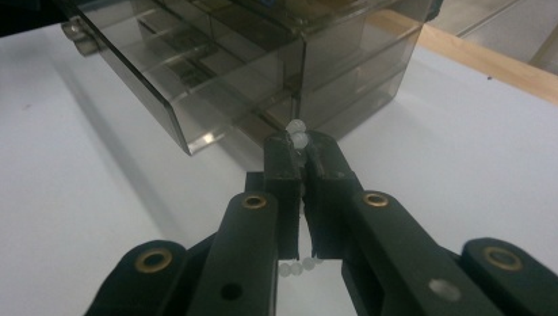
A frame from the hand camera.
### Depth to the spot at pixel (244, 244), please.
about 6.0cm

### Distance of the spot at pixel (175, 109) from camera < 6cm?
no

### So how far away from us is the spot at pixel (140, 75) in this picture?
about 12.8cm

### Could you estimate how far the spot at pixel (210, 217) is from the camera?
about 19.2cm

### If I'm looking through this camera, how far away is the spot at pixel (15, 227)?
about 18.2cm

